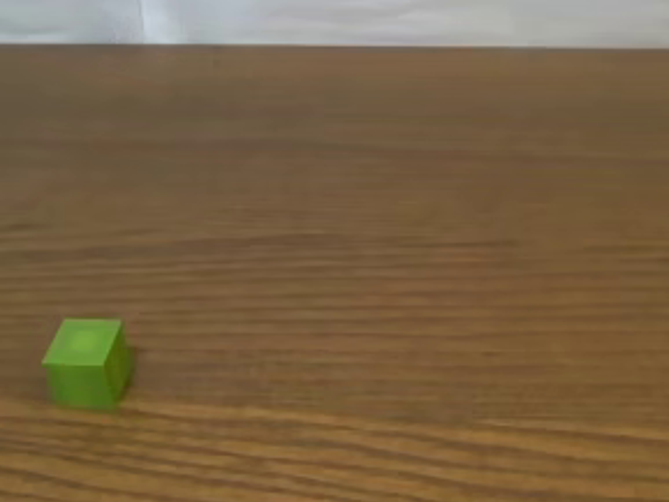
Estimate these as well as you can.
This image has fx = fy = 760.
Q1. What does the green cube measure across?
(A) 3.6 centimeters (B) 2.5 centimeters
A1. A

